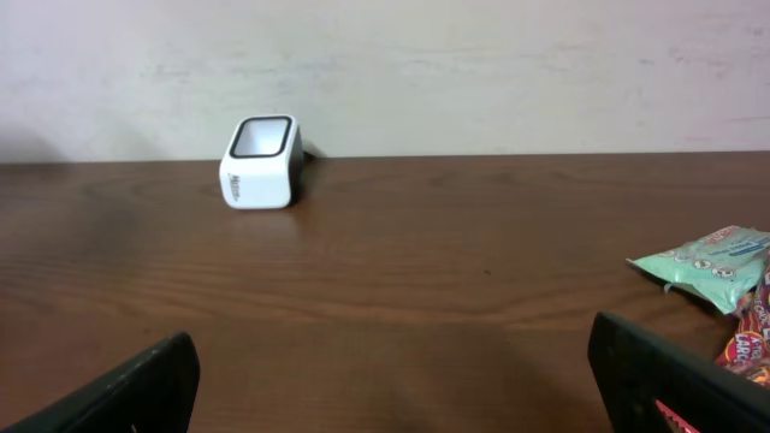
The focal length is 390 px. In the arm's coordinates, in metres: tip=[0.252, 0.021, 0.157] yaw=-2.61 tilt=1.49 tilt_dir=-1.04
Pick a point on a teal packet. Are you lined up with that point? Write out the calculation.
Teal packet: pixel (712, 268)
Going straight down, the gripper lands: below the image
Gap right in the image ≈ 0.259 m
Gap up in the image ≈ 0.186 m
Image right, in the arm's axes = (cos(yaw), sin(yaw)) = (cos(-2.61), sin(-2.61)) = (-0.862, -0.507)
Image up, in the arm's axes = (-sin(yaw), cos(yaw)) = (0.507, -0.862)
Move = gap right × image right + gap up × image up = 0.259 × (-0.862, -0.507) + 0.186 × (0.507, -0.862) = (-0.129, -0.292) m
Target = tip + move = (0.252, 0.021) + (-0.129, -0.292) = (0.123, -0.271) m
Length of the move = √((-0.129)² + (-0.292)²) = 0.319 m
Lined up (within 0.02 m)? 0.319 ≥ 0.02, so no
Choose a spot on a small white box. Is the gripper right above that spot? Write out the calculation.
Small white box: pixel (260, 167)
Going straight down, the gripper lands: below the image
Gap right in the image ≈ -0.155 m
Gap up in the image ≈ 0.375 m
Image right, in the arm's axes = (cos(yaw), sin(yaw)) = (cos(-2.61), sin(-2.61)) = (-0.862, -0.507)
Image up, in the arm's axes = (-sin(yaw), cos(yaw)) = (0.507, -0.862)
Move = gap right × image right + gap up × image up = -0.155 × (-0.862, -0.507) + 0.375 × (0.507, -0.862) = (0.324, -0.245) m
Target = tip + move = (0.252, 0.021) + (0.324, -0.245) = (0.576, -0.224) m
Length of the move = √(0.324² + (-0.245)²) = 0.406 m
Lined up (within 0.02 m)? 0.406 ≥ 0.02, so no
